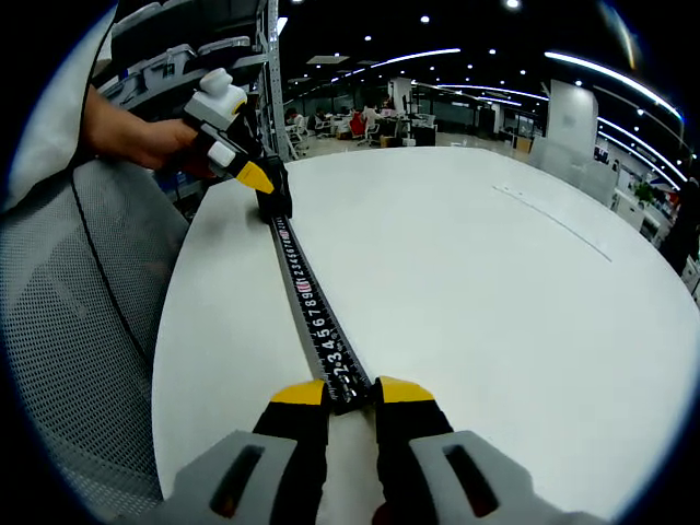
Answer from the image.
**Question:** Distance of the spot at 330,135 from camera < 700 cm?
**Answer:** Yep.

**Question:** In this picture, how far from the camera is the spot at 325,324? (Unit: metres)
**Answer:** 0.152 m.

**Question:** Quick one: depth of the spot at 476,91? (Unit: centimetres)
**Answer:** 423.3 cm.

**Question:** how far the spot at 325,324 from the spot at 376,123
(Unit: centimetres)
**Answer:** 508.5 cm.

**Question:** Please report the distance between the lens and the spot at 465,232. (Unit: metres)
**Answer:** 0.260 m.

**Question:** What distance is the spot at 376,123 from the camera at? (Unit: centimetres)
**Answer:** 413.3 cm.

